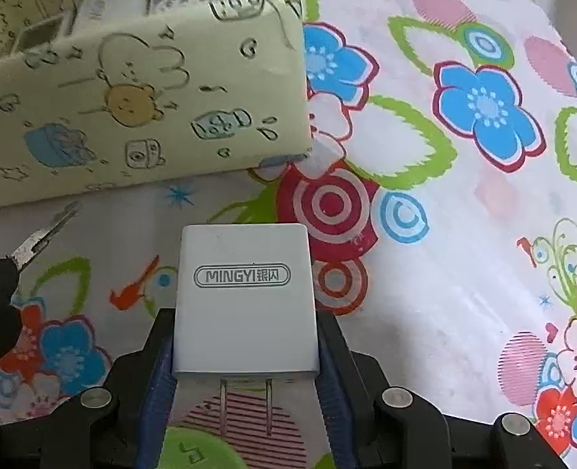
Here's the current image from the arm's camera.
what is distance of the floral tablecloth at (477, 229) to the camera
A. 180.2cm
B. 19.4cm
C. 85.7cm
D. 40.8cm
B. 19.4cm
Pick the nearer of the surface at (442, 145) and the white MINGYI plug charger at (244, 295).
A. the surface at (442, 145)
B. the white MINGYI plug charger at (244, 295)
B. the white MINGYI plug charger at (244, 295)
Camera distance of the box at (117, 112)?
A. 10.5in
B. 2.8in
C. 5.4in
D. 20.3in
C. 5.4in
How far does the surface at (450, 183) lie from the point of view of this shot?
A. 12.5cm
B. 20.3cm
B. 20.3cm
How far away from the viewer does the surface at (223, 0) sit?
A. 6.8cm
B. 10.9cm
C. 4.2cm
B. 10.9cm
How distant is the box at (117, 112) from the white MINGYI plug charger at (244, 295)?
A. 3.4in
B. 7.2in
A. 3.4in
